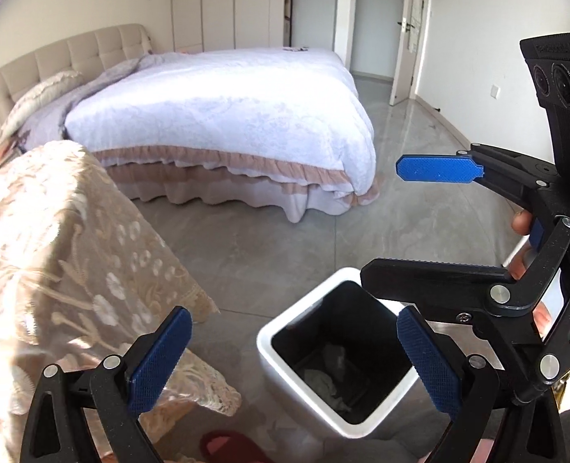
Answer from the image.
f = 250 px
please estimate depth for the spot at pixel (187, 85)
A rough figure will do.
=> Approx. 67 cm
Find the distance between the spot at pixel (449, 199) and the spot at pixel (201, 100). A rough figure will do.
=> Approx. 114 cm
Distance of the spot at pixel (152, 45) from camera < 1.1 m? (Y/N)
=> N
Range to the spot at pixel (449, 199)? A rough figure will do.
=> Approx. 104 cm
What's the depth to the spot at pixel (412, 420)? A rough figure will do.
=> Approx. 40 cm
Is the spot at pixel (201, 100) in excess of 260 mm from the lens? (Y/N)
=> Y
